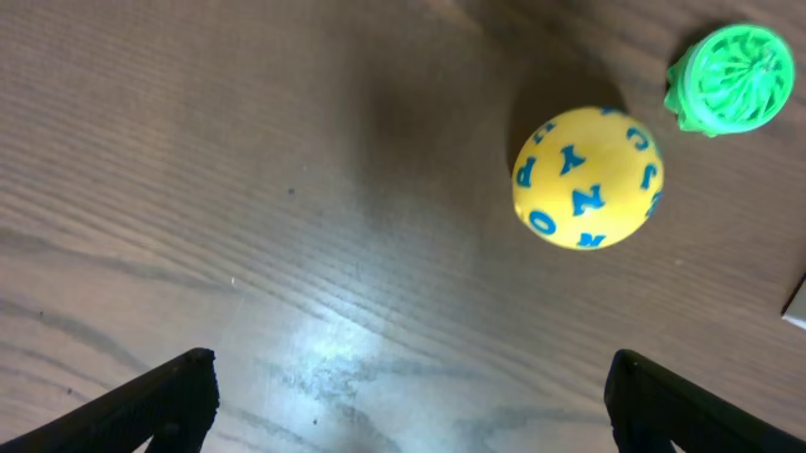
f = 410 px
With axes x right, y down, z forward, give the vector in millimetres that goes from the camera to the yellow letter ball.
74, -20, 167
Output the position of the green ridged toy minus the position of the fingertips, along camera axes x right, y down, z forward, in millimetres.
162, -107, 105
